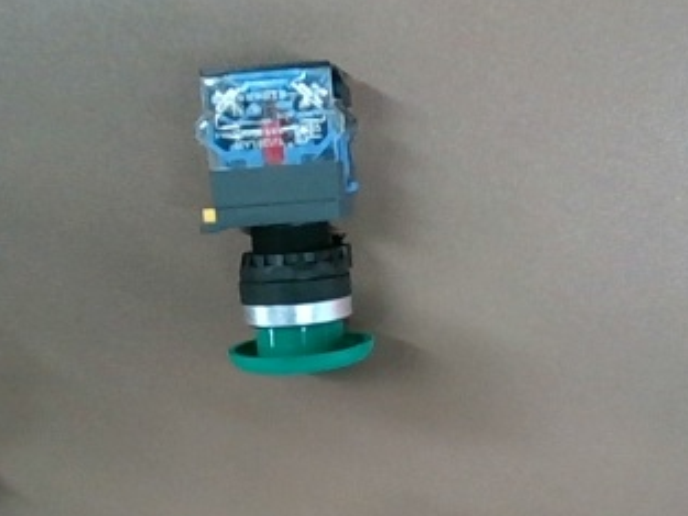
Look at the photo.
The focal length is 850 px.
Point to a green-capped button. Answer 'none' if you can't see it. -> (280,220)
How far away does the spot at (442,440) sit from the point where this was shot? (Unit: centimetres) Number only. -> 25.0
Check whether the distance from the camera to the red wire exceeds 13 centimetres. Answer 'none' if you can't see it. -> none
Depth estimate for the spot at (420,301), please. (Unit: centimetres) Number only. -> 24.4
